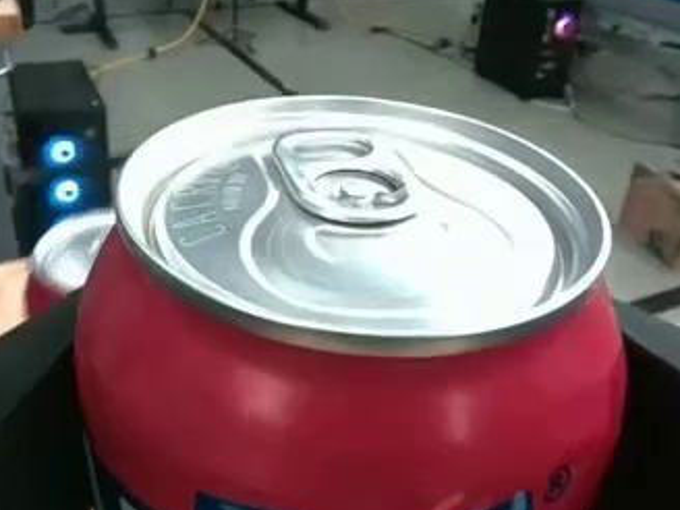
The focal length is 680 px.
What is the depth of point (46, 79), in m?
1.897
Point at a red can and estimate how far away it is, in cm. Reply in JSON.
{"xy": [353, 376], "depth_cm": 6.2}
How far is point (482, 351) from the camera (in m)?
0.064
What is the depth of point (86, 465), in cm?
8.4
